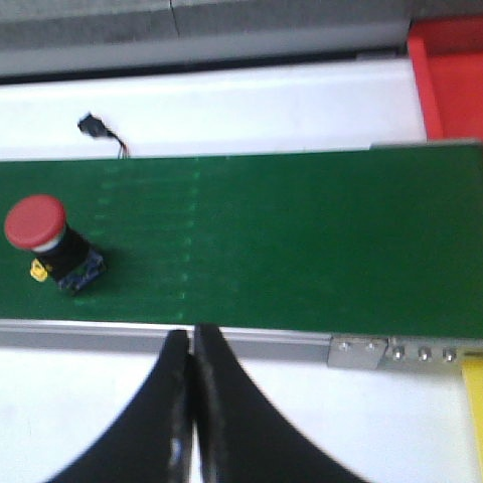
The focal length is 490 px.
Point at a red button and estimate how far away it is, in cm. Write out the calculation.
Pixel: (36, 220)
Endpoints: (6, 235), (62, 207)
Apparent size = √((62 - 6)² + (235 - 207)²) = 63 px
Actual size ≈ 3.7 cm
Distance = focal length · actual size / apparent size = 490 · 3.7 / 63 = 28.8 cm
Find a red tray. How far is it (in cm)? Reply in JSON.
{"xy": [461, 55], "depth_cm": 48.5}
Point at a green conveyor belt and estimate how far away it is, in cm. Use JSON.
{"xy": [378, 242], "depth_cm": 33.1}
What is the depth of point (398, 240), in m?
0.329
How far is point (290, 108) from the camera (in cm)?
49.3
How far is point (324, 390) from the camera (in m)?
0.353
